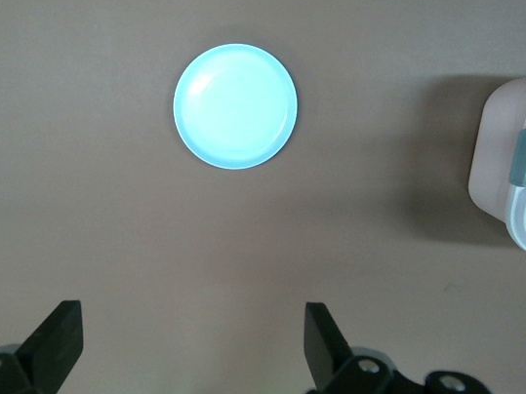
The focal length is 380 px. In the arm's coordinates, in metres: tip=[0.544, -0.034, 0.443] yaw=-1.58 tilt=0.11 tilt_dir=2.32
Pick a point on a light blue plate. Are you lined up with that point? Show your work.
Light blue plate: pixel (236, 105)
Where the gripper would land: (233, 173)
Offset right in the image ≈ 0.007 m
Offset up in the image ≈ 0.105 m
Image right, in the arm's axes = (cos(yaw), sin(yaw)) = (cos(-1.58), sin(-1.58)) = (-0.009, -1.000)
Image up, in the arm's axes = (-sin(yaw), cos(yaw)) = (1.000, -0.009)
Move = offset right × image right + offset up × image up = 0.007 × (-0.009, -1.000) + 0.105 × (1.000, -0.009) = (0.105, -0.008) m
Target = tip + move = (0.544, -0.034) + (0.105, -0.008) = (0.649, -0.042) m
Distance to move = √(0.105² + (-0.008)²) = 0.105 m
Lined up (within 0.02 m)? 0.105 ≥ 0.02, so no
